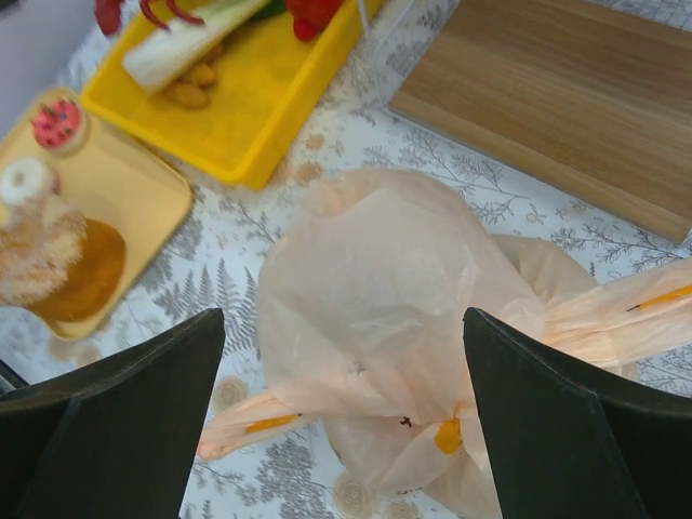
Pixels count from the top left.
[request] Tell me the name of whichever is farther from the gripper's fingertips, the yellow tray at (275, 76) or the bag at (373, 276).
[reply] the yellow tray
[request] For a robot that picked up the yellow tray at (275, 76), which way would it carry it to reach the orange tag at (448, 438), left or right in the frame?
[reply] right
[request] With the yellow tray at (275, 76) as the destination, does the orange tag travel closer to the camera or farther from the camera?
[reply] farther
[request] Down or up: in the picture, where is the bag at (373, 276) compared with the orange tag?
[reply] up
